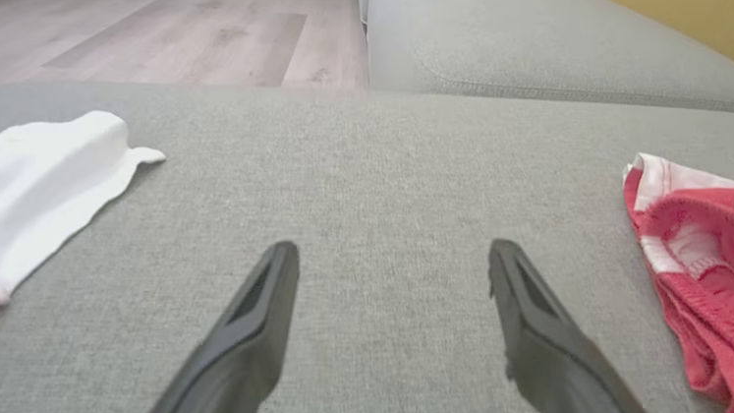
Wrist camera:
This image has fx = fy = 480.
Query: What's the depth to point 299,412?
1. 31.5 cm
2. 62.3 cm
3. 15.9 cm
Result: 3
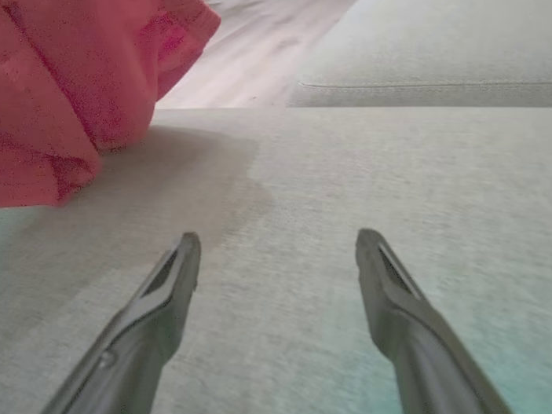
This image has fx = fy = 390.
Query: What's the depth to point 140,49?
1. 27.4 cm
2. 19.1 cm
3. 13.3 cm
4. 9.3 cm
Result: 2
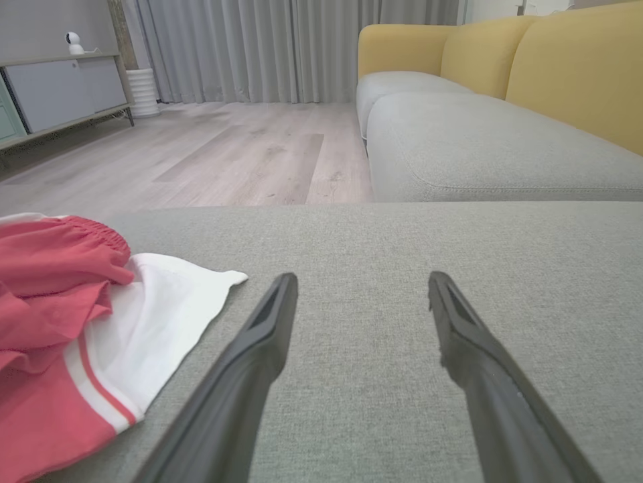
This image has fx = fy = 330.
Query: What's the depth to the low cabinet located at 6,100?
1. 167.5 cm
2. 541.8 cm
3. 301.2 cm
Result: 1
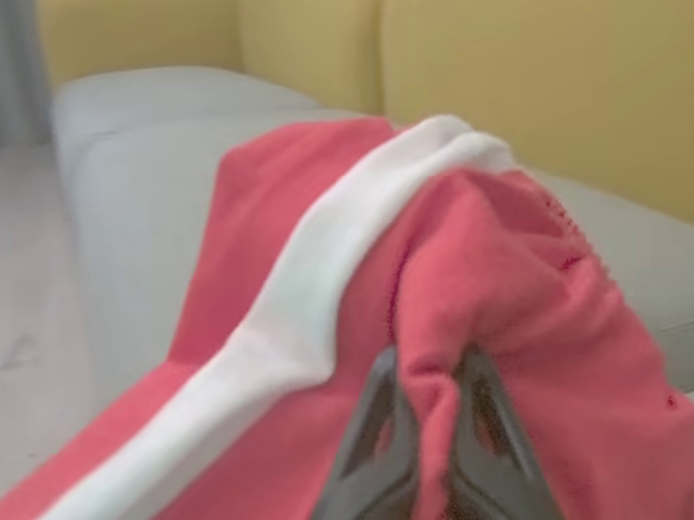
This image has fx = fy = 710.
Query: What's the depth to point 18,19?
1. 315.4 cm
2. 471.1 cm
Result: 1
